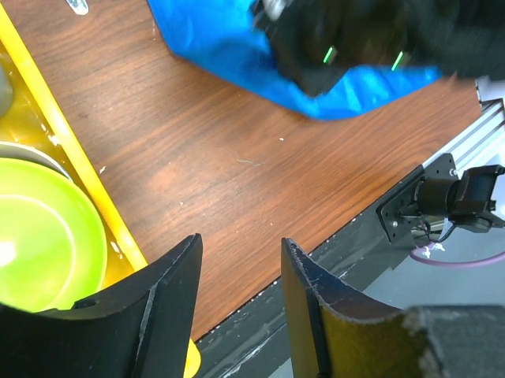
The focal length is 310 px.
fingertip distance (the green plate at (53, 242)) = 17.5 centimetres.
